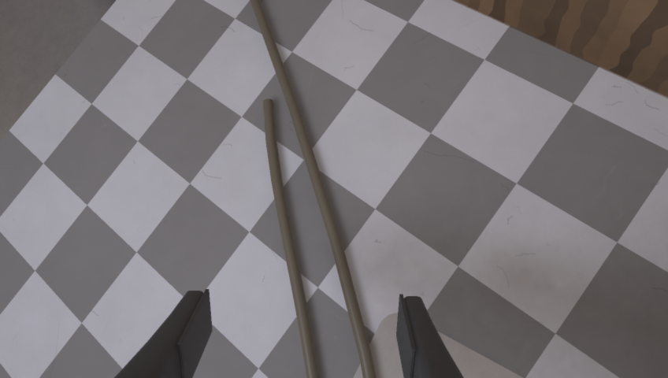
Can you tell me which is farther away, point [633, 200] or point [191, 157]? point [191, 157]
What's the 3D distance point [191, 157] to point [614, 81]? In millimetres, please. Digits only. 228
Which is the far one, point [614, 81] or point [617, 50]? point [617, 50]
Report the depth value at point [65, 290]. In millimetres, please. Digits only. 264
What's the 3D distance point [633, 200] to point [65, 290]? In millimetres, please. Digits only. 301
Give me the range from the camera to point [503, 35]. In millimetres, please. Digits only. 241
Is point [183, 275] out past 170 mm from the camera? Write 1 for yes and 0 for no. 1
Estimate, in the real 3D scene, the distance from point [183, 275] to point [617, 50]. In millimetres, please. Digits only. 479
